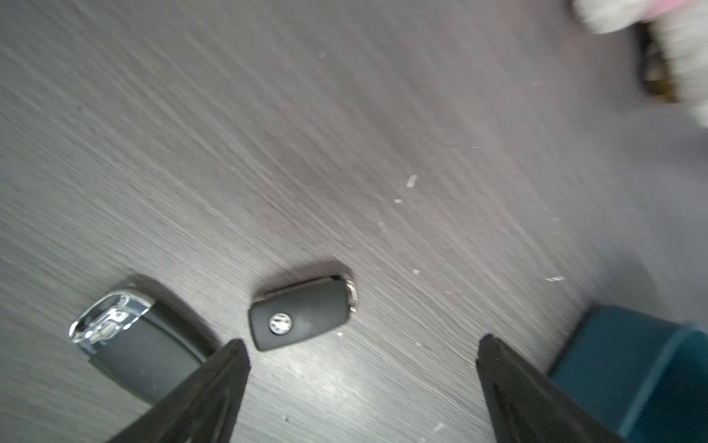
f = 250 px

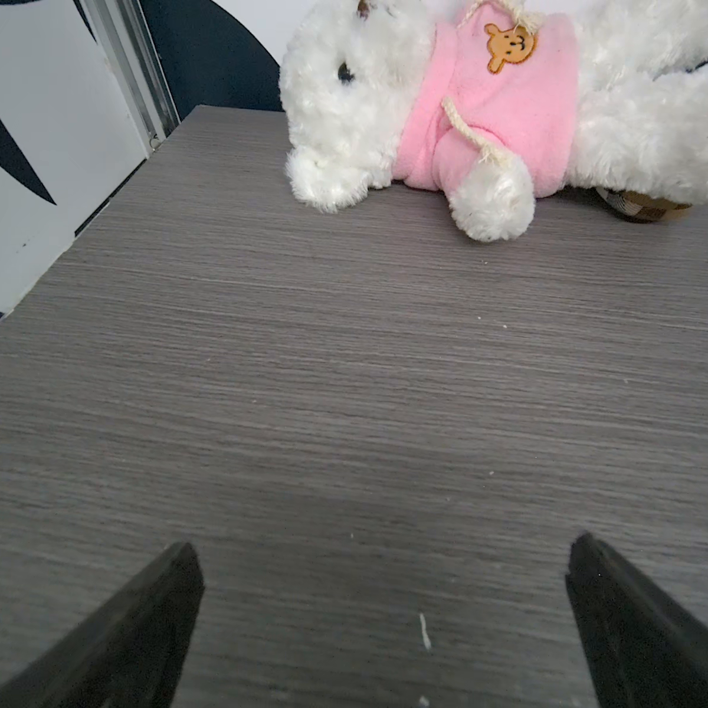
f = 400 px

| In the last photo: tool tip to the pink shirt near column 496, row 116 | 25.1 centimetres. |
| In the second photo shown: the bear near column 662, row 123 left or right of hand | Right. |
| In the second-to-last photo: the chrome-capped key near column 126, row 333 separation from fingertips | 13.0 centimetres. |
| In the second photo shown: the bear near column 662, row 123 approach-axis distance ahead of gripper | 19.1 centimetres. |
